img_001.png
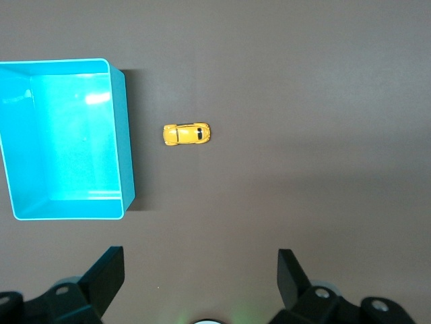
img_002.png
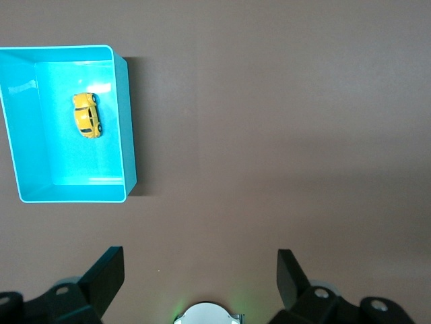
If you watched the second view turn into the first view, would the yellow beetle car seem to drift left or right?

Right.

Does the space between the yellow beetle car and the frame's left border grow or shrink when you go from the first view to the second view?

Shrink.

